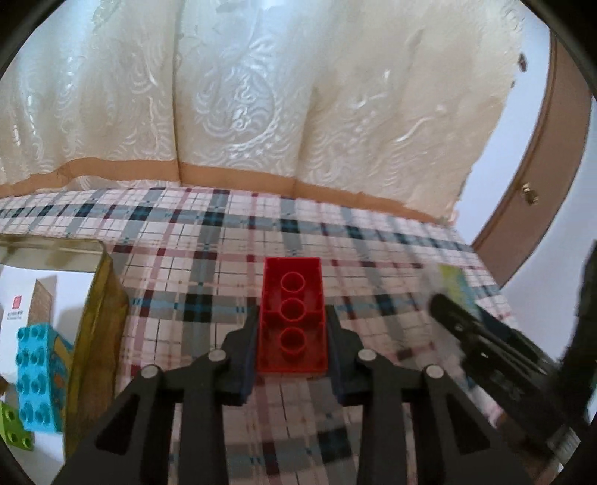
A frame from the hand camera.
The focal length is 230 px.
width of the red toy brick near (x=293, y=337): 3.0 centimetres
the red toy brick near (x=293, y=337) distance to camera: 10.1 centimetres
